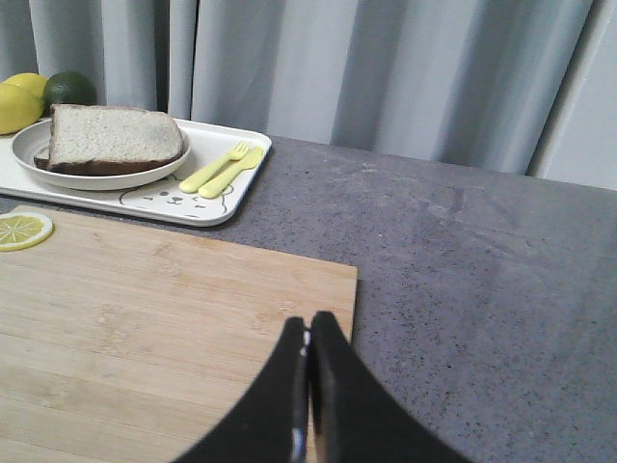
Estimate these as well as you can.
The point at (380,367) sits 35.2 centimetres from the camera.
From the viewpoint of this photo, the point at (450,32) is 65.9 centimetres away.
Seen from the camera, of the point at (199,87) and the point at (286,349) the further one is the point at (199,87).
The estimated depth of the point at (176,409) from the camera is 28.5 centimetres.
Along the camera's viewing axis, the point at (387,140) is 75.8 centimetres out.
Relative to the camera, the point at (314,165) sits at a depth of 66.0 centimetres.
